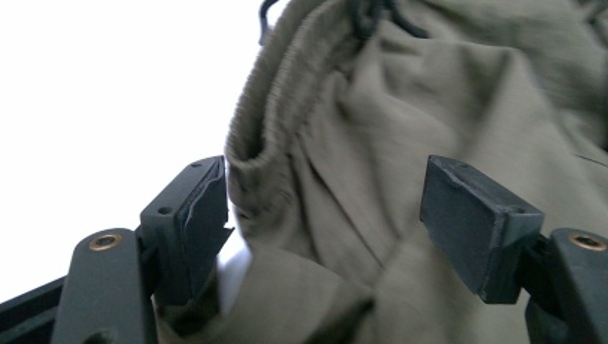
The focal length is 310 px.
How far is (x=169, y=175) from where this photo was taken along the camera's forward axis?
0.168m

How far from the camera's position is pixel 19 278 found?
14.0 cm

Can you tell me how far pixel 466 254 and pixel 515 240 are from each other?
1.4 cm

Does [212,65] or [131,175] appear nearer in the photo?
[131,175]

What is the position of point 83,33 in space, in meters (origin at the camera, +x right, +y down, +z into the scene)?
(-0.159, -0.100, 0.223)

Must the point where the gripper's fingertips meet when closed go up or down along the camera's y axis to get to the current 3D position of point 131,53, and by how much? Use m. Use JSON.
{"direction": "up", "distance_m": 0.084}

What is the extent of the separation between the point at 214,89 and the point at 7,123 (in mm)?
121

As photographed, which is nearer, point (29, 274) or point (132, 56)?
point (29, 274)

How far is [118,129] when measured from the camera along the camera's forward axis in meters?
0.182

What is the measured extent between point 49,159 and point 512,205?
214mm

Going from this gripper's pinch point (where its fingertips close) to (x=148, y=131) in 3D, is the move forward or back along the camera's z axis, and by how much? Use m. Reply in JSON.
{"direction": "forward", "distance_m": 0.071}

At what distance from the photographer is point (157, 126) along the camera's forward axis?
0.184 metres

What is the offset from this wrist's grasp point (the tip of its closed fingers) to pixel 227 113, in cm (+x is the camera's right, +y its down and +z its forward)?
(-5.7, -3.8, 8.0)

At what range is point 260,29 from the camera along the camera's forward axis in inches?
9.04

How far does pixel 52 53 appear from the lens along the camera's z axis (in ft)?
0.698

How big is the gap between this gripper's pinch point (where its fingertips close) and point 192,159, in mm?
96

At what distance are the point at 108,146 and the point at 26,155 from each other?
4.4 cm

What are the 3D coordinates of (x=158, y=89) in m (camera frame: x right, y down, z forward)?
(-0.093, -0.053, 0.199)

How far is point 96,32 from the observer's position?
22.4 cm

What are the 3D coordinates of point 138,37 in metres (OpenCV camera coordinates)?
(-0.119, -0.096, 0.222)

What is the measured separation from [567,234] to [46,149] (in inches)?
9.04

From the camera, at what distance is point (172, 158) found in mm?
173

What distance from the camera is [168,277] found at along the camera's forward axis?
0.073 m
